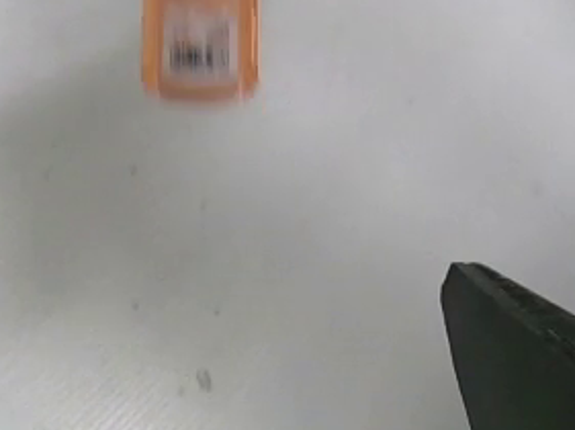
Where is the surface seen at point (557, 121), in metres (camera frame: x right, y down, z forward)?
(0.166, -0.058, 0.503)

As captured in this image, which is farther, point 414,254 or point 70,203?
point 414,254

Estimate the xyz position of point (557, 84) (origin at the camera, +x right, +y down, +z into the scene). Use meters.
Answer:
(0.169, -0.082, 0.512)

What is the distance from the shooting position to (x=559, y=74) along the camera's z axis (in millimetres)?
517

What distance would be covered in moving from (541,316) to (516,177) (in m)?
0.36

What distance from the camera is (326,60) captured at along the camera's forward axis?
0.38 m

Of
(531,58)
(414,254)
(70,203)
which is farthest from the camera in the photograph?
(531,58)

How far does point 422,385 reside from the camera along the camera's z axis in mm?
377

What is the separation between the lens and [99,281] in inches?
11.03

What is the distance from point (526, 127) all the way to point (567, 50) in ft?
0.29

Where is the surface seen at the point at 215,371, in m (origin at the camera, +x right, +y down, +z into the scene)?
(-0.028, 0.059, 0.304)

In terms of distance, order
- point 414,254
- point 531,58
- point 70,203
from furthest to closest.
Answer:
point 531,58, point 414,254, point 70,203

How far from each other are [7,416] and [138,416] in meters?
0.05

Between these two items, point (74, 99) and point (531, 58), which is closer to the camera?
point (74, 99)

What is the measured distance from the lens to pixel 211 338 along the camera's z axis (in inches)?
12.07

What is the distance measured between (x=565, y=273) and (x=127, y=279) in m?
0.29

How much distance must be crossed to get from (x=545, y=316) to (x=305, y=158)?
0.814ft

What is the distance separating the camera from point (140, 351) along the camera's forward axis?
28.6 centimetres

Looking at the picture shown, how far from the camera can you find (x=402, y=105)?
16.10 inches

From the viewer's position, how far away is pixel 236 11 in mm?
177

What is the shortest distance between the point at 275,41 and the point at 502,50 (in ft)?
0.59

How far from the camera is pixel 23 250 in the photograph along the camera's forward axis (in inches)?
10.39
